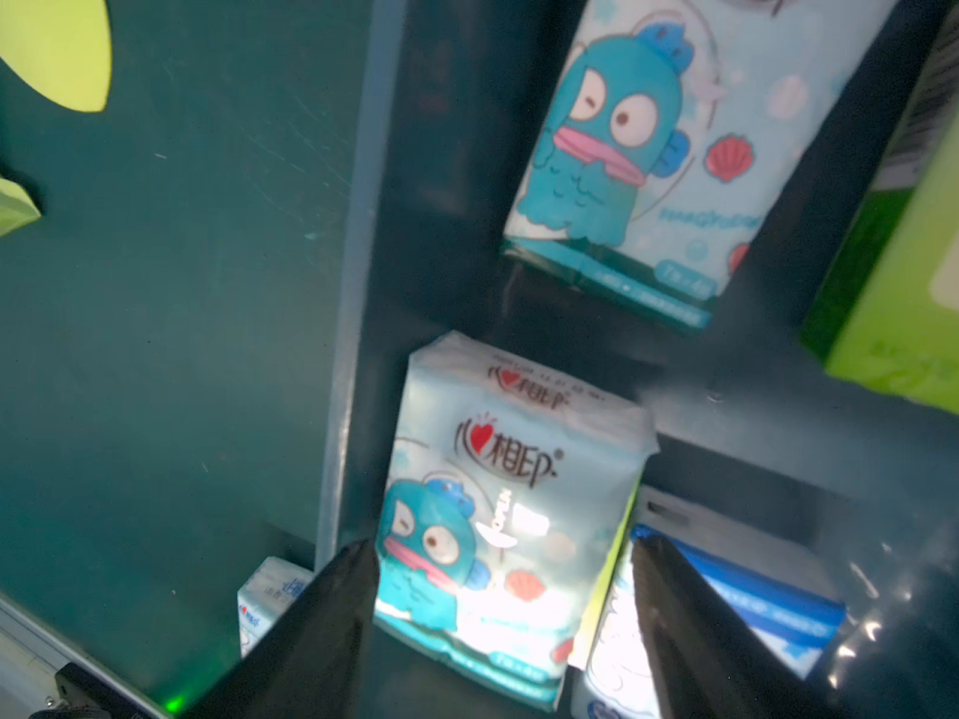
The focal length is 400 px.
How far to the left or right of where the gripper is pointing is the teal cartoon pack near x=697, y=91? [cm] 3.9cm right.
How far forward of the tool tip is the teal cartoon pack near x=697, y=91, along the tool axis? [cm] 3.0cm.
